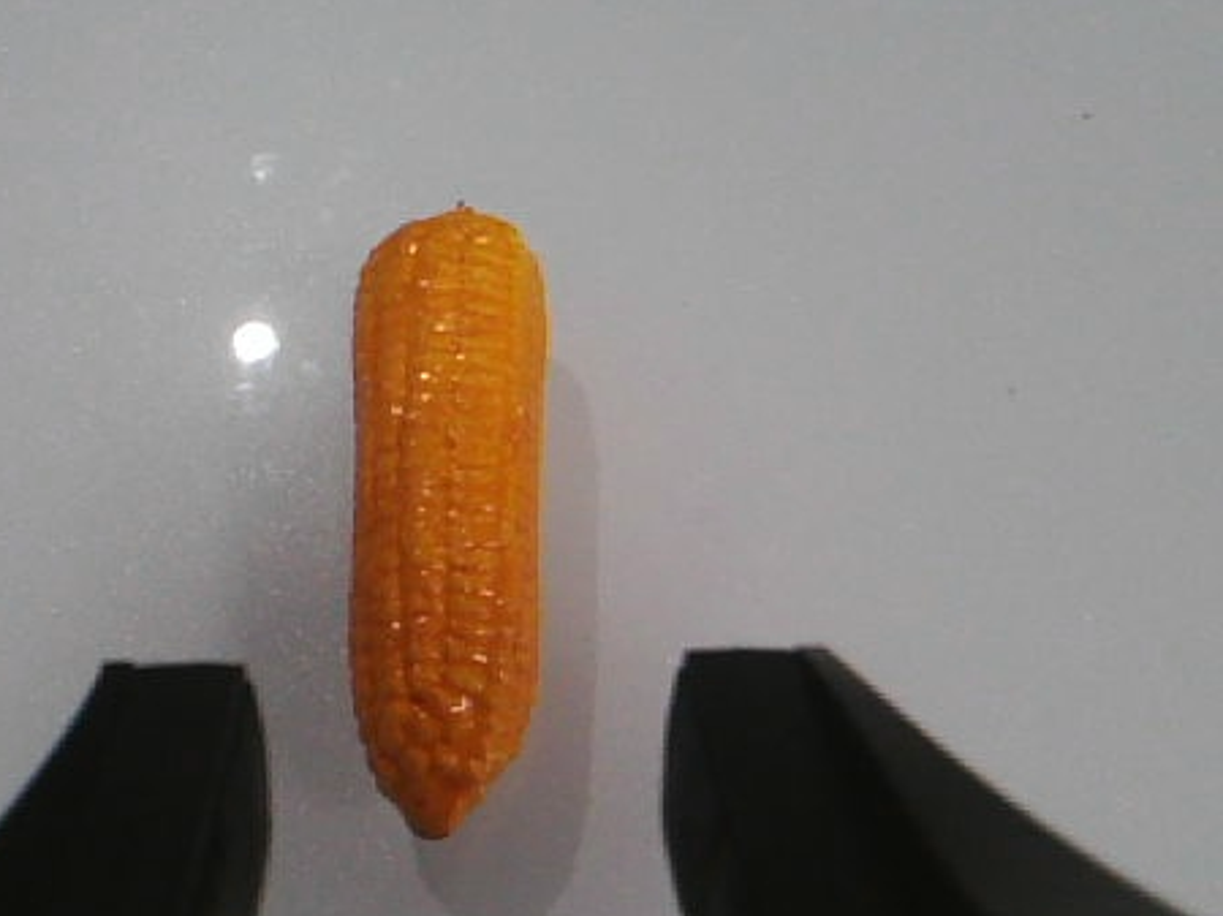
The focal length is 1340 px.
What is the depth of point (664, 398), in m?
0.33
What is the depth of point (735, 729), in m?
0.10
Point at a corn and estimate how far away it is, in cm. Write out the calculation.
Position in the image: (452, 289)
Opposite edges: (444, 836), (451, 213)
Size in pixels = √((451 - 444)² + (836 - 213)²) = 623 px
True size ≈ 13.3 cm
Depth = focal length × true size / size in pixels = 1340 × 13.3 / 623 = 28.6 cm
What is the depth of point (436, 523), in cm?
26.8
